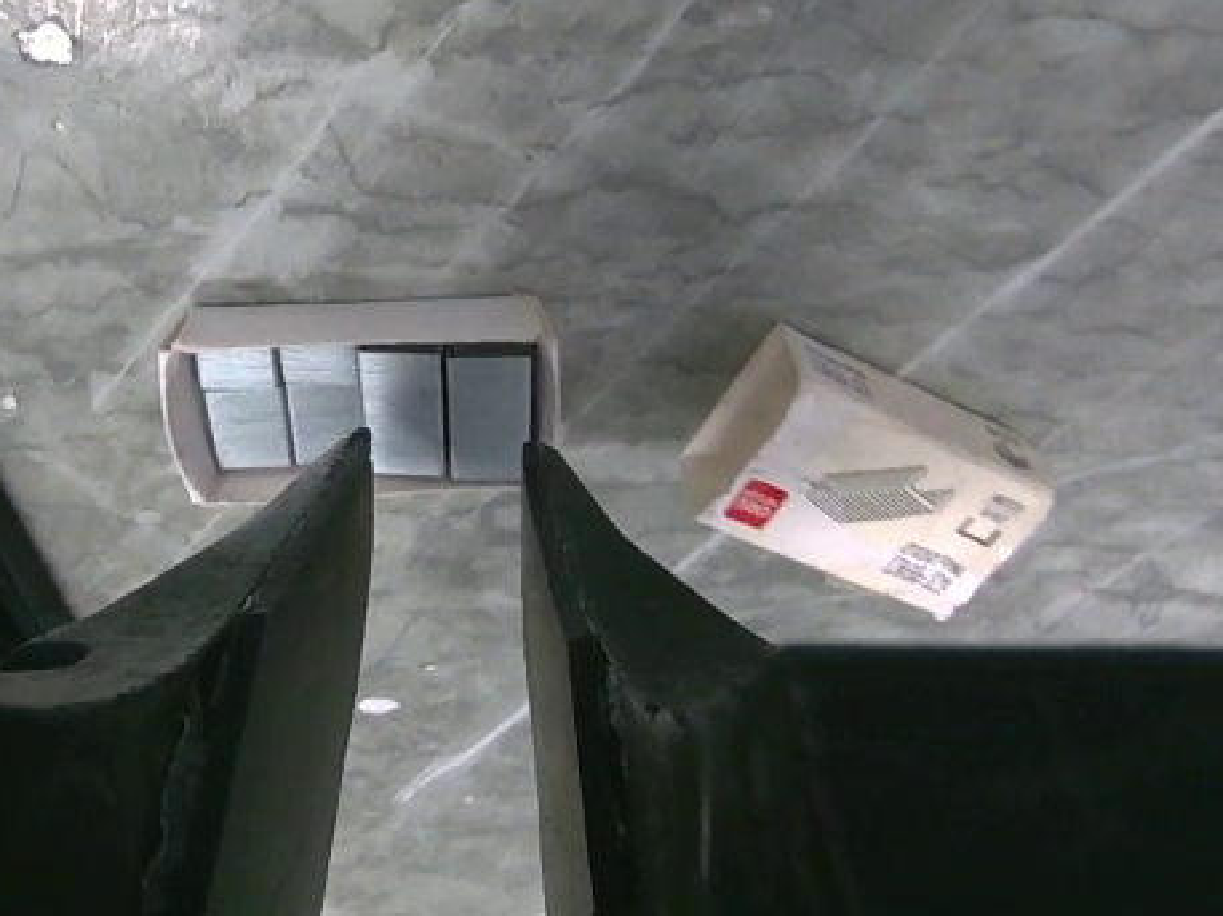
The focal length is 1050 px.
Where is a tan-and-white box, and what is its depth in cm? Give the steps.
Location: (823, 460)
Endpoints: (715, 411), (1016, 549)
Size in the image = √((1016 - 715)² + (549 - 411)²) = 331 px
Real size ≈ 5.7 cm
Distance from the camera = focal length · real size / size in the image = 1050 · 5.7 / 331 = 18.1 cm
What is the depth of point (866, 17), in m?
0.145
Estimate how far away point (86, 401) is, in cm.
17.2
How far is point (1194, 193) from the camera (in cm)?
16.3
